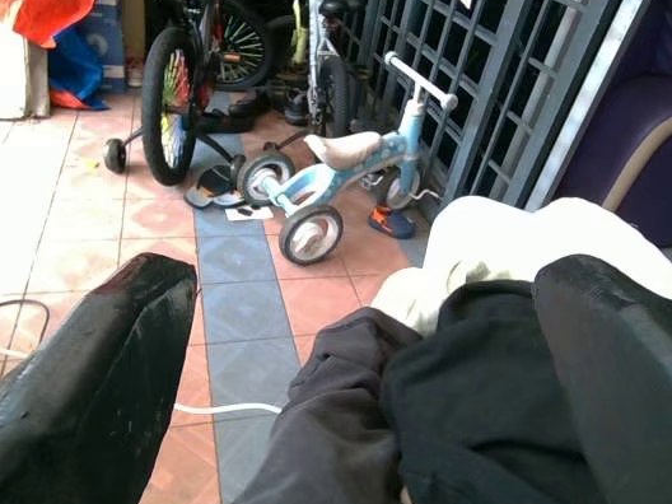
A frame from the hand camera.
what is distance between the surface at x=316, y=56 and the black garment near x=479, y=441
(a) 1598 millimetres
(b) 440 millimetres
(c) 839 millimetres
(a) 1598 millimetres
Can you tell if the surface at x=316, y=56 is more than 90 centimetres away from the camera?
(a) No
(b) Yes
(b) Yes
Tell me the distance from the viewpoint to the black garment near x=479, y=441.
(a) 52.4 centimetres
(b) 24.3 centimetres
(b) 24.3 centimetres
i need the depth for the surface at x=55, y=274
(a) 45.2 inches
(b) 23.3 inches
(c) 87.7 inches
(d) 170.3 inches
(a) 45.2 inches
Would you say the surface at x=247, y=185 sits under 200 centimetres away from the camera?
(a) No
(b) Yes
(b) Yes
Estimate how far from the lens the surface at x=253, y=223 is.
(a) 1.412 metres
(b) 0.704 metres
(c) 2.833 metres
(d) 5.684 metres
(a) 1.412 metres
